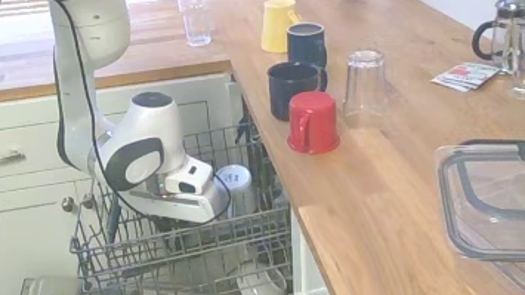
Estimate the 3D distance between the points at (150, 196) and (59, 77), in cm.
30.5
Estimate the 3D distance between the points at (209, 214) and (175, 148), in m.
0.141
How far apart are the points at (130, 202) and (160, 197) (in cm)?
6.6
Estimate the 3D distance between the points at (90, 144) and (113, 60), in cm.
18.0
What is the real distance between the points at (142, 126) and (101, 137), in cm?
6.9
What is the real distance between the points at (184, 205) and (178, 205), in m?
0.012
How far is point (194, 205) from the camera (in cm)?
106.0
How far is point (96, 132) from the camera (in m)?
0.953
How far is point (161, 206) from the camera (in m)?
1.085
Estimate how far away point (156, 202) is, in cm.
108.4
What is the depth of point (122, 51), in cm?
83.2
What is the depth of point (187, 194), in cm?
104.0
